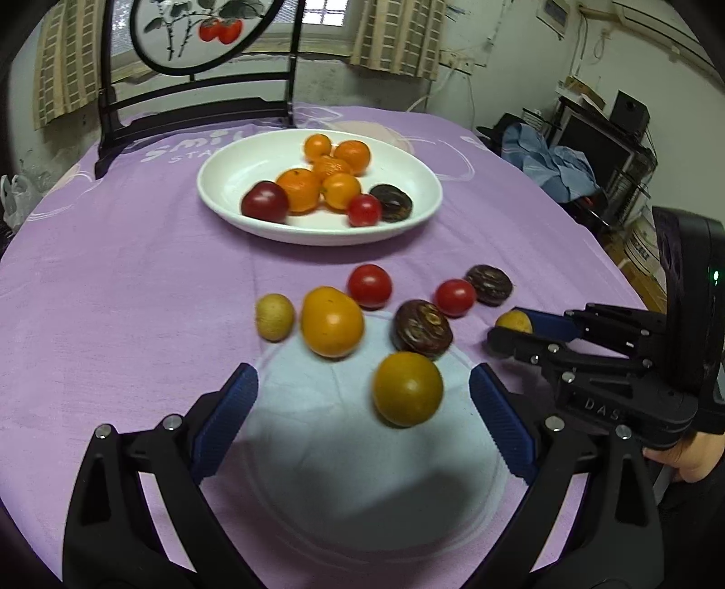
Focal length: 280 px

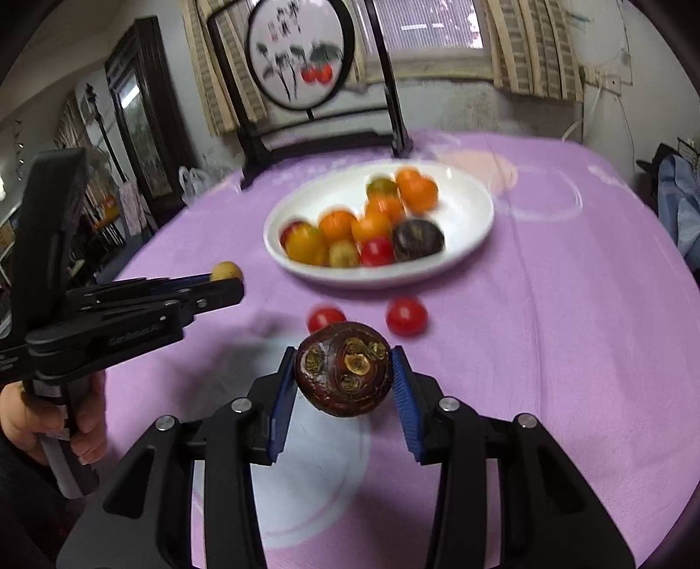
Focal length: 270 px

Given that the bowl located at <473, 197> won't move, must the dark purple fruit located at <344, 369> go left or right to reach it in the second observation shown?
right
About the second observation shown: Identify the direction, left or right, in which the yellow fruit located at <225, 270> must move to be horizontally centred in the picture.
right
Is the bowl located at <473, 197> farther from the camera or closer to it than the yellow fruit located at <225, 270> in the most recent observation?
farther
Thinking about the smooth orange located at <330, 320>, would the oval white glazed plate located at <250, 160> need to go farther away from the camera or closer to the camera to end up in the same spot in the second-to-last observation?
closer
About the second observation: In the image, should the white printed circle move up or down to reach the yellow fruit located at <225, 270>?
up
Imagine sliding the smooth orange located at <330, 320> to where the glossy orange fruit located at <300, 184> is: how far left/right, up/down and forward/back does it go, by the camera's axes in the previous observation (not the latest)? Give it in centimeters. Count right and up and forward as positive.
(-3.6, +10.5, +7.5)
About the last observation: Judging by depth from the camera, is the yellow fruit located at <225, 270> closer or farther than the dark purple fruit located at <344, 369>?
farther
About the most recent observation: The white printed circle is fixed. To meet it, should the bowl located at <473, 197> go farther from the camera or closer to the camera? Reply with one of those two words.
closer
